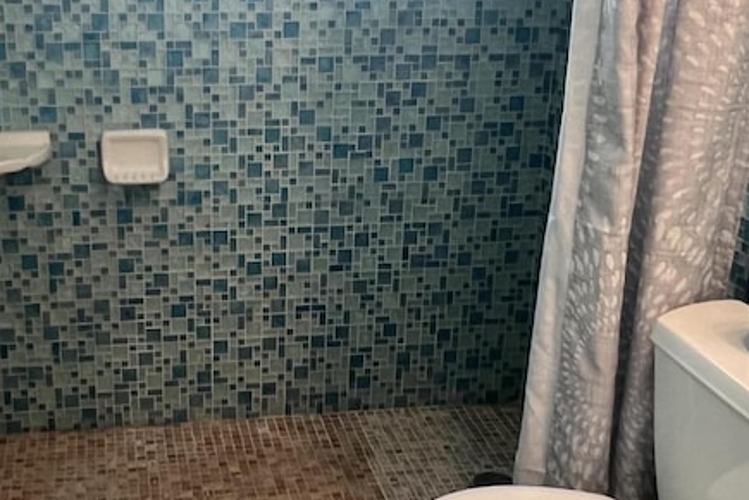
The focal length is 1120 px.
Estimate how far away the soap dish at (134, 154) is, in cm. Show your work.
Edge pixels: (99, 157), (170, 157)
Actual size ~ 17.2 cm
Size in the image = 170 - 99 = 71 px
Distance = focal length * actual size / size in the image = 1120 * 17.2 / 71 = 271.3 cm
